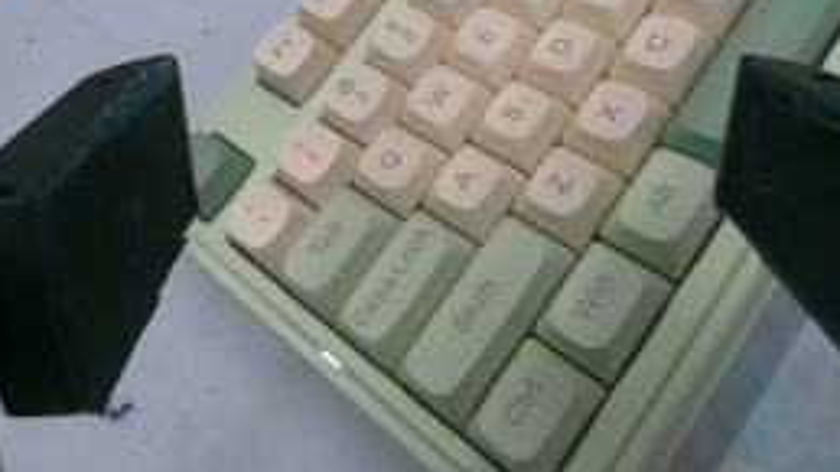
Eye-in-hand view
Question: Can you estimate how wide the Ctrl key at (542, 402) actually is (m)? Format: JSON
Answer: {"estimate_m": 0.018}

